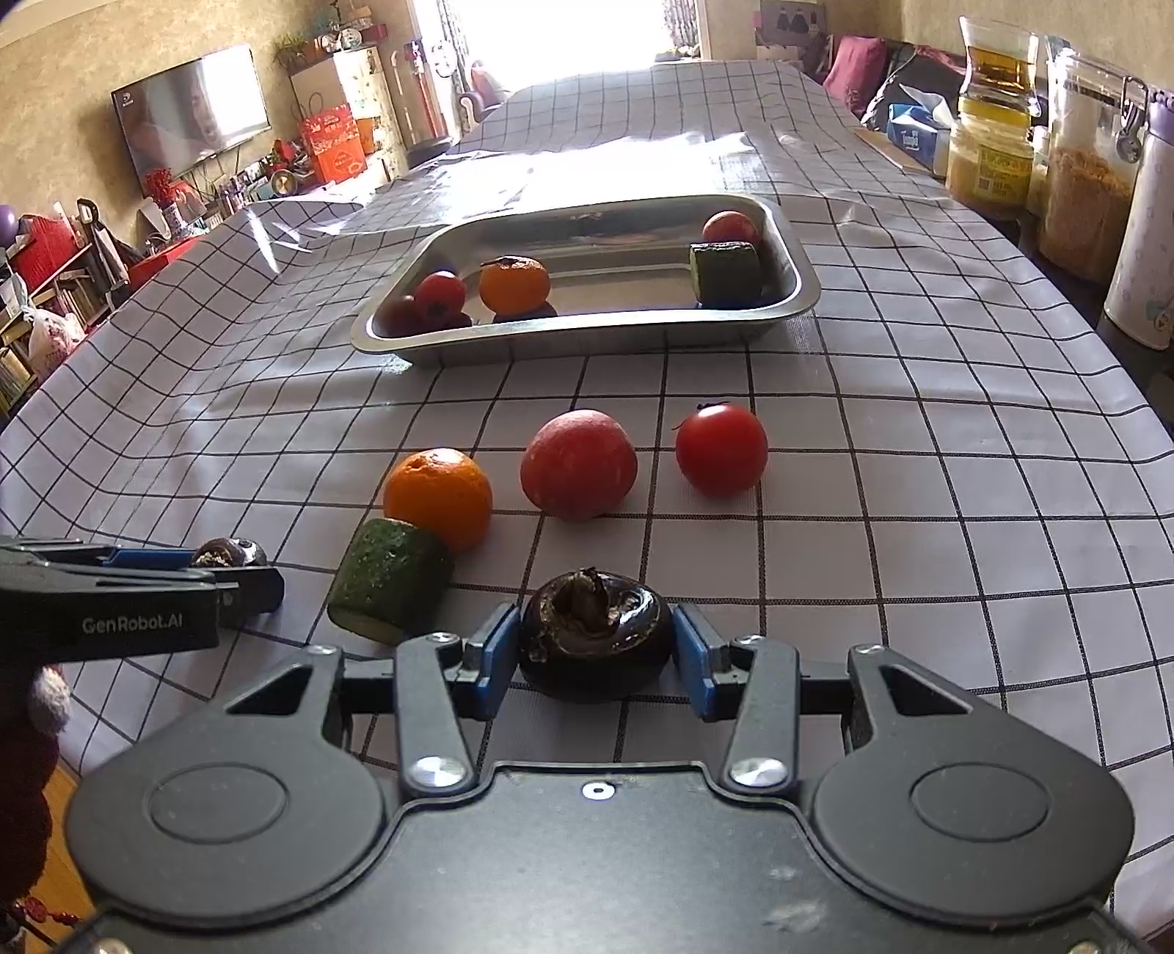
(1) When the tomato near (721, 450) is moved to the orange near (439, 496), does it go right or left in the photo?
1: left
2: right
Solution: 1: left
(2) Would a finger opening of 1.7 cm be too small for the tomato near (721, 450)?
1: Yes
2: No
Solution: 1: Yes
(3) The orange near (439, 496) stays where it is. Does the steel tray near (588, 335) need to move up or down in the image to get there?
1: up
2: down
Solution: 2: down
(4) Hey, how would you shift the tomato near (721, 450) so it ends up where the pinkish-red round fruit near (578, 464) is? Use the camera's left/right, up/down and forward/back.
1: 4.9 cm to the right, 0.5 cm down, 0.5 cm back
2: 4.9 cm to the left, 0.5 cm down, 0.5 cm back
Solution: 2: 4.9 cm to the left, 0.5 cm down, 0.5 cm back
